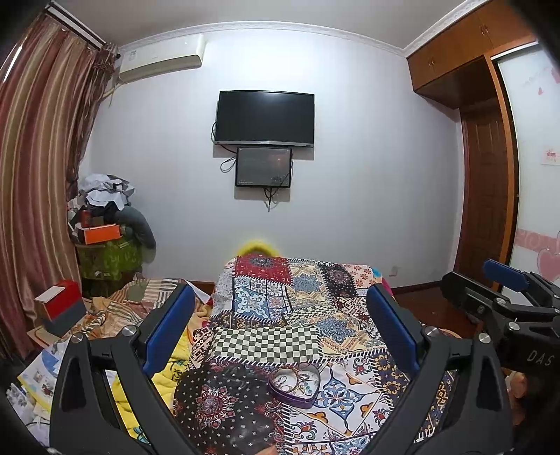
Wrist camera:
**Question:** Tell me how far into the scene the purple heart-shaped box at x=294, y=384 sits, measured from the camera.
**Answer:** 0.32m

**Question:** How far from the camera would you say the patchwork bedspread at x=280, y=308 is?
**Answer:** 0.74m

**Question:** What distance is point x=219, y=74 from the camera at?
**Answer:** 1.40m

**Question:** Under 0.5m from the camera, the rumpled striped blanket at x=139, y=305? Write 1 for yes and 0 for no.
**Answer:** 0

